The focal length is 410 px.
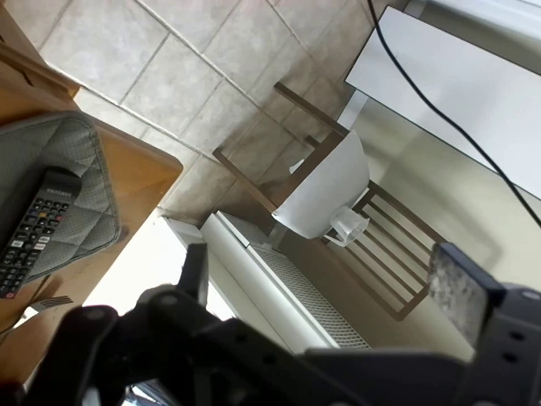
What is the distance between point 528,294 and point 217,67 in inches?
59.45

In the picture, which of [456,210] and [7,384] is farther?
[456,210]

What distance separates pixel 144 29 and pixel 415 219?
1260 millimetres

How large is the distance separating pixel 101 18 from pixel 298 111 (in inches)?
41.45

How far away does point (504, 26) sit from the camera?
5.997ft

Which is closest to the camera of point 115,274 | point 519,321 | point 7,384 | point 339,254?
point 519,321

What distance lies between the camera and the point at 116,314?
0.11 metres

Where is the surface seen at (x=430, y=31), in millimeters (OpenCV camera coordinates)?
(714, -768, 1908)

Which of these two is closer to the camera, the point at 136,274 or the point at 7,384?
the point at 7,384

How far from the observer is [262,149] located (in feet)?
6.47

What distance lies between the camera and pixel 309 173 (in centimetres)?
150.4

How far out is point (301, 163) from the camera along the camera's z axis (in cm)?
153.9

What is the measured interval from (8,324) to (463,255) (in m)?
0.54

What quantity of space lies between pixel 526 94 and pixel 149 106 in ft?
4.66

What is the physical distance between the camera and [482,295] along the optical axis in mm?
131

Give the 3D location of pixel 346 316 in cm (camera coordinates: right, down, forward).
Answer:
(36.0, 54.0, 198.8)

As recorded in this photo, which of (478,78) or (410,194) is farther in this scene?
(410,194)

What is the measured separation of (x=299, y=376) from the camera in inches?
3.05

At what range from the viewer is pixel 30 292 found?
484 millimetres

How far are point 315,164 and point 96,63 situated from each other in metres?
0.80

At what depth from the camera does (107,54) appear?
3.945ft

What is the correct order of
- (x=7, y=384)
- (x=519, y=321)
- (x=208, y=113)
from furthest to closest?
(x=208, y=113) > (x=7, y=384) > (x=519, y=321)

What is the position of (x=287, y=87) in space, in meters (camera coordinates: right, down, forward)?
(0.074, -0.510, 1.842)
